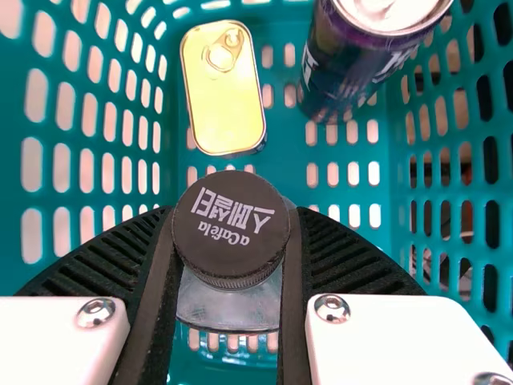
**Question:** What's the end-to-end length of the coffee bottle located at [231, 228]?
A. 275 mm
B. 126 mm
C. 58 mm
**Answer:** C. 58 mm

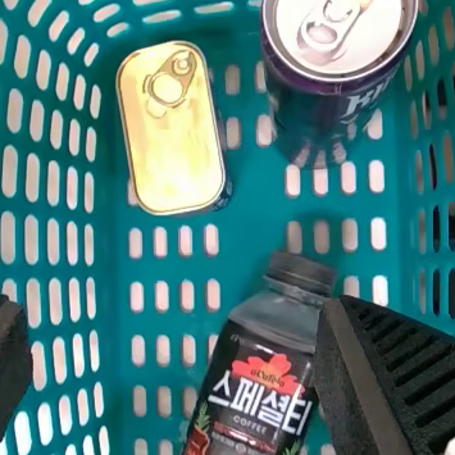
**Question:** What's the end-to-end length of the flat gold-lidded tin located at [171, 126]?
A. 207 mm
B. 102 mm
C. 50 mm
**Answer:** B. 102 mm

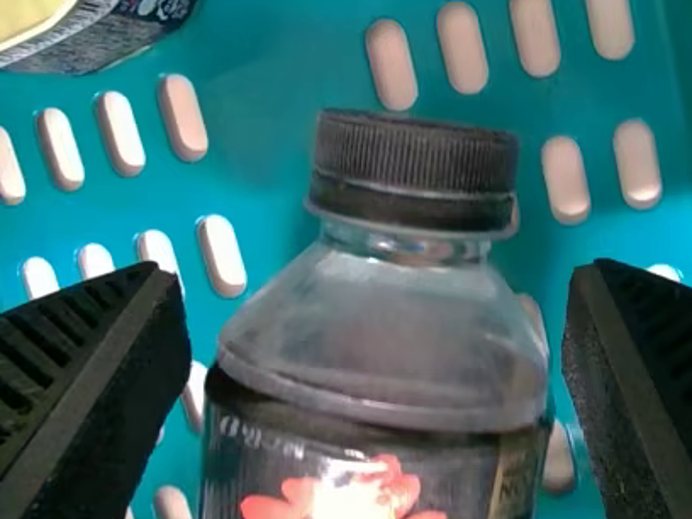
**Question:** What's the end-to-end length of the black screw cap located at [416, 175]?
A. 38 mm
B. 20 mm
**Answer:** A. 38 mm

